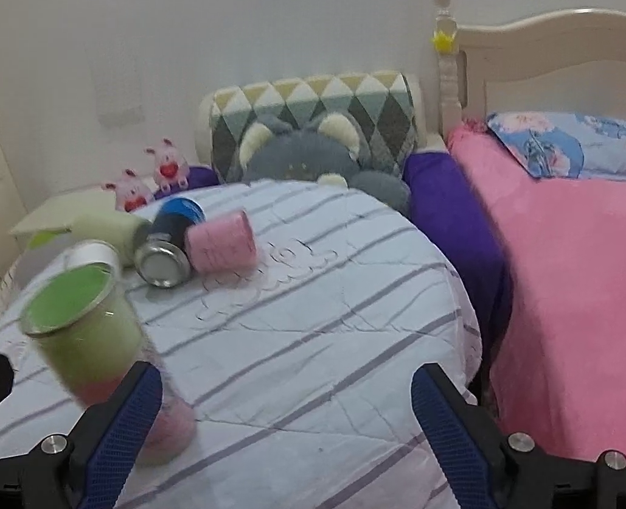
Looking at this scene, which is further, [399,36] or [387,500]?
[399,36]

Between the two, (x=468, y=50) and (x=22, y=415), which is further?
(x=468, y=50)

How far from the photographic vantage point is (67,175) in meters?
1.577

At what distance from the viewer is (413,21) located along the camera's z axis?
1.040 m

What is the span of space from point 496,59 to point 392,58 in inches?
14.08

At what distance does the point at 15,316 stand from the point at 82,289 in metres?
0.329

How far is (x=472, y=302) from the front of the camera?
0.646m

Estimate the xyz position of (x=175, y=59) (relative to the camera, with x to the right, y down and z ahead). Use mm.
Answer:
(-505, -744, 1218)

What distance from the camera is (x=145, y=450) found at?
0.676 feet

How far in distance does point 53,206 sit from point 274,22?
131.1cm

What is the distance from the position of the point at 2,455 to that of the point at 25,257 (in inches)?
50.14

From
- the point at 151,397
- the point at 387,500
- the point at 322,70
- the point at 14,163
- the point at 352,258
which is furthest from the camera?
the point at 14,163

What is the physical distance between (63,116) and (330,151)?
4.335 feet

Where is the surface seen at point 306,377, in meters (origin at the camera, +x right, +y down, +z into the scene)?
(-0.004, 0.090, 0.267)

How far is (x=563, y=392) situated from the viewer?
1.273 ft

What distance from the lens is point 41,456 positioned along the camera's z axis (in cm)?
5.7

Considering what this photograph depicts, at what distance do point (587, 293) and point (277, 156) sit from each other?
83.2 centimetres

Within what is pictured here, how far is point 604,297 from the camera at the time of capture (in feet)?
1.566

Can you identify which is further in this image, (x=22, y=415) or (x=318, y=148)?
(x=318, y=148)

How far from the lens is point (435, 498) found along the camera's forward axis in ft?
0.691

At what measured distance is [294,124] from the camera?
110.9 cm

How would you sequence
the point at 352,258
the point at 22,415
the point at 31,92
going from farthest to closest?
1. the point at 31,92
2. the point at 352,258
3. the point at 22,415

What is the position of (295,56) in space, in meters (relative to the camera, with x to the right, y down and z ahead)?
(-0.050, -0.685, 1.171)
